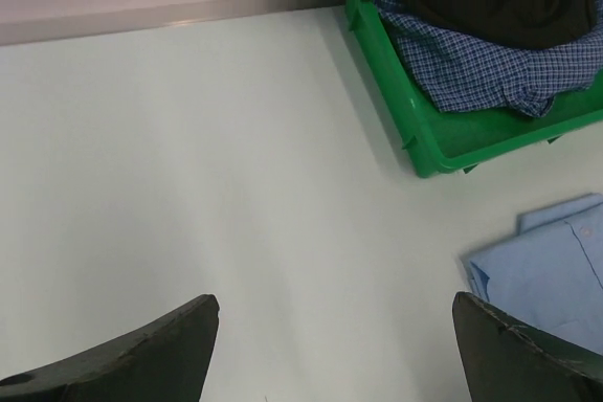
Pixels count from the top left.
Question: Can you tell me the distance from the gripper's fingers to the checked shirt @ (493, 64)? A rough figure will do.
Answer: 15 inches.

